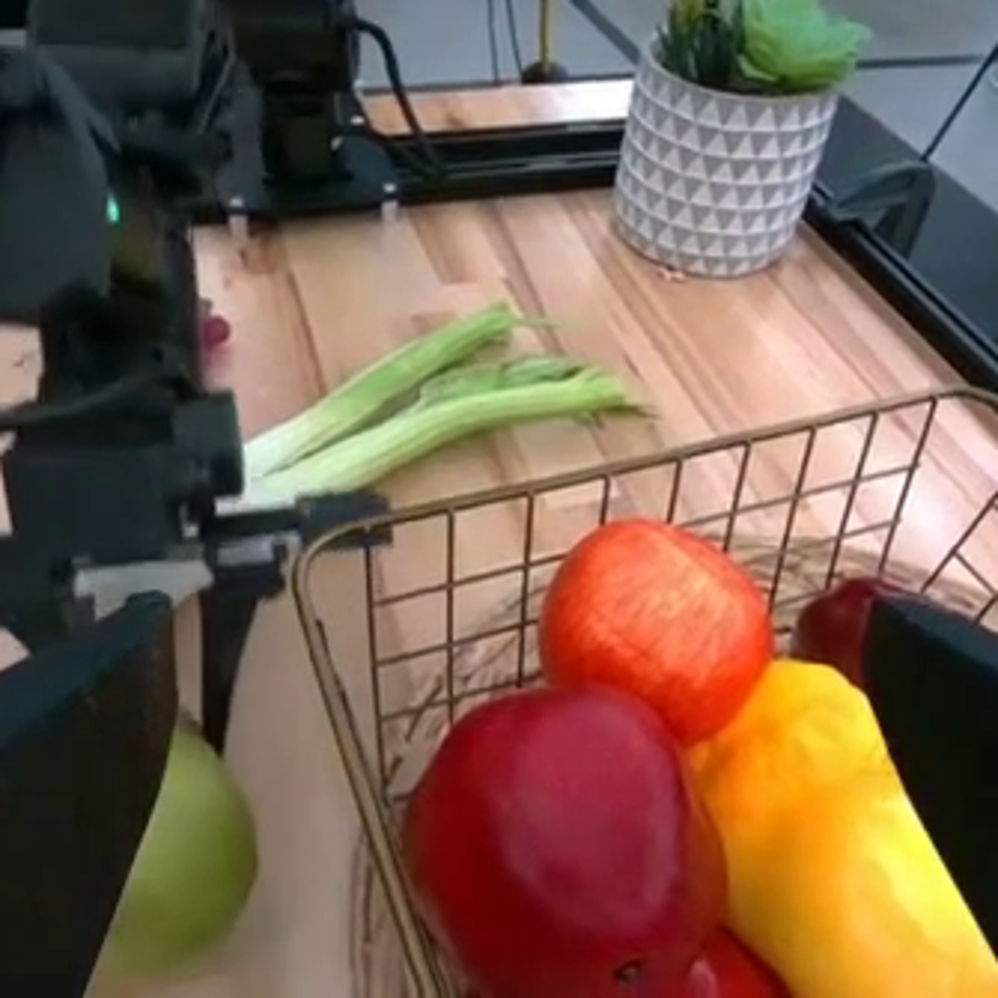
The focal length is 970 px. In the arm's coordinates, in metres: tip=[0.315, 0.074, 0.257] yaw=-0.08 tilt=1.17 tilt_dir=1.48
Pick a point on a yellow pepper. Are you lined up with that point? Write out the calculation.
Yellow pepper: at (853, 919)
Where the gripper would land, going straight down: below the picture
Offset right in the picture ~ 0.095 m
Offset up in the picture ~ 0.031 m
Picture right, in the arm's axes = (cos(yaw), sin(yaw)) = (cos(-0.08), sin(-0.08)) = (0.997, -0.080)
Picture up, in the arm's axes = (-sin(yaw), cos(yaw)) = (0.080, 0.997)
Move = offset right * picture right + offset up * picture up = 0.095 * (0.997, -0.080) + 0.031 * (0.080, 0.997) = (0.097, 0.023) m
New position = tip + move = (0.315, 0.074) + (0.097, 0.023) = (0.412, 0.097) m
Length of the move = sqrt(0.097**2 + 0.023**2) = 0.100 m
Lined up (within 0.02 m)? 0.100 >= 0.02, so no
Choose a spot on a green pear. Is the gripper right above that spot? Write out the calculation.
Green pear: at (198, 859)
Where the gripper would land, going straight down: below the picture
Offset right in the picture ~ -0.080 m
Offset up in the picture ~ 0.064 m
Picture right, in the arm's axes = (cos(yaw), sin(yaw)) = (cos(-0.08), sin(-0.08)) = (0.997, -0.080)
Picture up, in the arm's axes = (-sin(yaw), cos(yaw)) = (0.080, 0.997)
Move = offset right * picture right + offset up * picture up = -0.080 * (0.997, -0.080) + 0.064 * (0.080, 0.997) = (-0.075, 0.070) m
New position = tip + move = (0.315, 0.074) + (-0.075, 0.070) = (0.240, 0.144) m
Length of the move = sqrt((-0.075)**2 + 0.070**2) = 0.103 m
Lined up (within 0.02 m)? 0.103 >= 0.02, so no
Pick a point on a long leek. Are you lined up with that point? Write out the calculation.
Long leek: at (382, 385)
Where the gripper would land, going straight down: below the picture
Offset right in the picture ~ -0.040 m
Offset up in the picture ~ 0.332 m
Picture right, in the arm's axes = (cos(yaw), sin(yaw)) = (cos(-0.08), sin(-0.08)) = (0.997, -0.080)
Picture up, in the arm's axes = (-sin(yaw), cos(yaw)) = (0.080, 0.997)
Move = offset right * picture right + offset up * picture up = -0.040 * (0.997, -0.080) + 0.332 * (0.080, 0.997) = (-0.013, 0.334) m
New position = tip + move = (0.315, 0.074) + (-0.013, 0.334) = (0.302, 0.408) m
Length of the move = sqrt((-0.013)**2 + 0.334**2) = 0.334 m
Lined up (within 0.02 m)? 0.334 >= 0.02, so no
